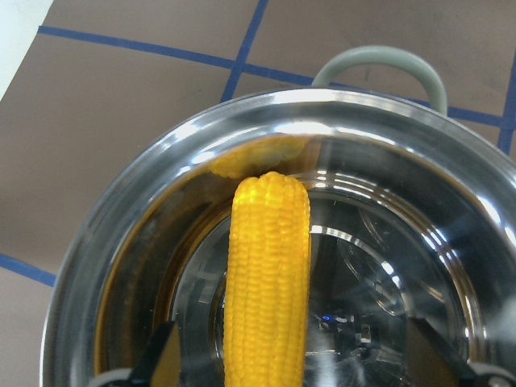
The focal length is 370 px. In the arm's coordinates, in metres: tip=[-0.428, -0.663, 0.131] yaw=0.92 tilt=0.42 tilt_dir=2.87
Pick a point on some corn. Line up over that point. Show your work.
Corn: pixel (266, 308)
Where the gripper would land: (296, 323)
Error right in the image: about -0.015 m
Error up in the image: about 0.008 m
Image right, in the arm's axes = (cos(yaw), sin(yaw)) = (cos(0.92), sin(0.92)) = (0.606, 0.796)
Image up, in the arm's axes = (-sin(yaw), cos(yaw)) = (-0.796, 0.606)
Move = error right * image right + error up * image up = -0.015 * (0.606, 0.796) + 0.008 * (-0.796, 0.606) = (-0.015, -0.007) m
New position = tip + move = (-0.428, -0.663) + (-0.015, -0.007) = (-0.443, -0.670) m
Length of the move = sqrt((-0.015)^2 + (-0.007)^2) = 0.017 m
Lined up before the move (within 0.02 m)? 0.017 < 0.02, so yes
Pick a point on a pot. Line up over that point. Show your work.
Pot: pixel (413, 195)
Where the gripper would land: (296, 323)
Error right in the image: about 0.067 m
Error up in the image: about 0.067 m
Image right, in the arm's axes = (cos(yaw), sin(yaw)) = (cos(0.92), sin(0.92)) = (0.606, 0.796)
Image up, in the arm's axes = (-sin(yaw), cos(yaw)) = (-0.796, 0.606)
Move = error right * image right + error up * image up = 0.067 * (0.606, 0.796) + 0.067 * (-0.796, 0.606) = (-0.013, 0.094) m
New position = tip + move = (-0.428, -0.663) + (-0.013, 0.094) = (-0.441, -0.569) m
Length of the move = sqrt((-0.013)^2 + 0.094^2) = 0.095 m
Lined up before the move (within 0.02 m)? 0.095 >= 0.02, so no
